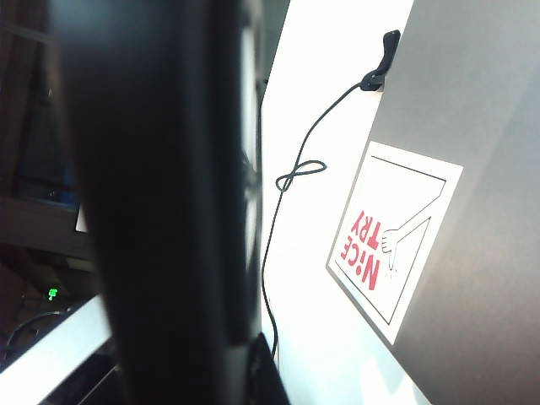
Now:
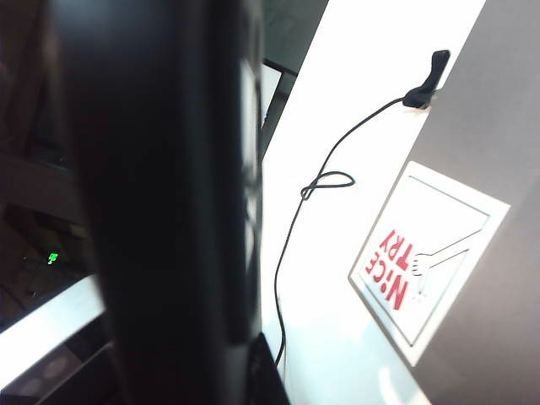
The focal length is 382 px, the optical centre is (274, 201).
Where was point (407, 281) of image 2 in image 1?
[378, 259]
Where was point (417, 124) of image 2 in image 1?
[374, 105]
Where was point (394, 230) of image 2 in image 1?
[363, 212]
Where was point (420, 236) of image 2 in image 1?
[386, 212]
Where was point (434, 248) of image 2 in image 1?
[400, 222]
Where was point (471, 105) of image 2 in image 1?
[419, 75]
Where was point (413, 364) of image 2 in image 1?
[392, 342]
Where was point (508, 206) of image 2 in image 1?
[461, 167]
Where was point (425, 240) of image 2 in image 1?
[391, 215]
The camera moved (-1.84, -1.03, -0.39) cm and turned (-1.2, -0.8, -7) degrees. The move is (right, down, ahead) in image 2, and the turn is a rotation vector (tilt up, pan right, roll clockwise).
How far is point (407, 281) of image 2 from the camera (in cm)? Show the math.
In image 1: (378, 259)
Lens distortion: small
Without the rotation = (378, 259) rotated by (1.2, 0.8, 7) degrees = (376, 264)
Disparity in x = 376 - 407 = -31 px
Pixels from centre = 376 - 274 = 102 px
Depth = (focal length * move right - pixels from centre * move ahead) / disparity = (382 * (-1.84) - 102 * (-0.39)) / (-31) = (-702.88 - (-39.78)) / (-31) = -663.1 / (-31) = 21.4 cm
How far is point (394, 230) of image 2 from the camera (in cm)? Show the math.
In image 1: (363, 212)
Lens distortion: small
Without the rotation = (363, 212) rotated by (1.2, 0.8, 7) degrees = (367, 215)
Disparity in x = 367 - 394 = -27 px
Pixels from centre = 367 - 274 = 93 px
Depth = (focal length * move right - pixels from centre * move ahead) / disparity = (382 * (-1.84) - 93 * (-0.39)) / (-27) = (-702.88 - (-36.27)) / (-27) = -666.61 / (-27) = 24.7 cm
